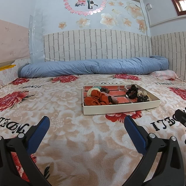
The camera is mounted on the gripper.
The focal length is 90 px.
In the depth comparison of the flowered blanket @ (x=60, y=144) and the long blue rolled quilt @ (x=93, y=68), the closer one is the flowered blanket.
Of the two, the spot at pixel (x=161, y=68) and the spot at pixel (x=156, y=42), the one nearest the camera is the spot at pixel (x=161, y=68).
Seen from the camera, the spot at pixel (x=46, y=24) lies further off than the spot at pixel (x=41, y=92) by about 0.507m.
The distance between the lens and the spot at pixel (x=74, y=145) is 0.177m.
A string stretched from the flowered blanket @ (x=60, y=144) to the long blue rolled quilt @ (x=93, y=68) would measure 0.819m.
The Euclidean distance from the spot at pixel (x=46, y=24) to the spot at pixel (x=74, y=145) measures 1.596m.
